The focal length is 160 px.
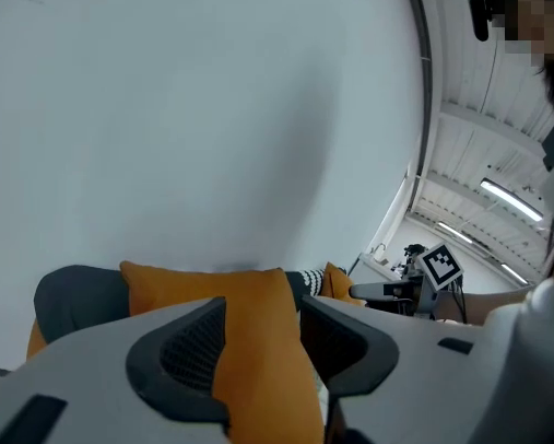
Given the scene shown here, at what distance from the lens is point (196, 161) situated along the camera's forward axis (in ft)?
0.860

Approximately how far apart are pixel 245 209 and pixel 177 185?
16.8 centimetres

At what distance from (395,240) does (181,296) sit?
5889mm

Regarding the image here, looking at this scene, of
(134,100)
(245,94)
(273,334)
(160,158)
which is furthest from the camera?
(273,334)

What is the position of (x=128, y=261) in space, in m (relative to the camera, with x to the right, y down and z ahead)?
(-0.270, 0.076, 0.233)

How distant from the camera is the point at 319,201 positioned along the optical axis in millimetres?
600

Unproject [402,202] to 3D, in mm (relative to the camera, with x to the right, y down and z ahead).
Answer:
(2713, -392, 3121)

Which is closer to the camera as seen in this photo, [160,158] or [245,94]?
[160,158]

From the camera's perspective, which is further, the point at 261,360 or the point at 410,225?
the point at 410,225

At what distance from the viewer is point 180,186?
26.4cm

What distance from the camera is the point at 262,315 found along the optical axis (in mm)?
342

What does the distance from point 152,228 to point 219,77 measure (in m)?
0.294

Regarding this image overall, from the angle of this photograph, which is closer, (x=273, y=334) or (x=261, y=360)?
(x=261, y=360)

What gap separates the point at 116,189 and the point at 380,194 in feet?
4.823

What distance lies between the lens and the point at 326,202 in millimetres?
636

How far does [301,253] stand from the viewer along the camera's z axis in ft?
2.265

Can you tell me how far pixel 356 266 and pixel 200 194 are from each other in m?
1.750

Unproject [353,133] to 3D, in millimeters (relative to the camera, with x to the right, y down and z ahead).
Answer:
(292, -327, 551)

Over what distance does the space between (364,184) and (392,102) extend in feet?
1.652

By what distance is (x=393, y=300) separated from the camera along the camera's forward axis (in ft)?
0.752

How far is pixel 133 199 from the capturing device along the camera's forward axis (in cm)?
21.6

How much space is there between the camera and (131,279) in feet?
0.661

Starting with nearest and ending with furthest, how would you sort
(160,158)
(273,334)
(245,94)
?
1. (160,158)
2. (245,94)
3. (273,334)
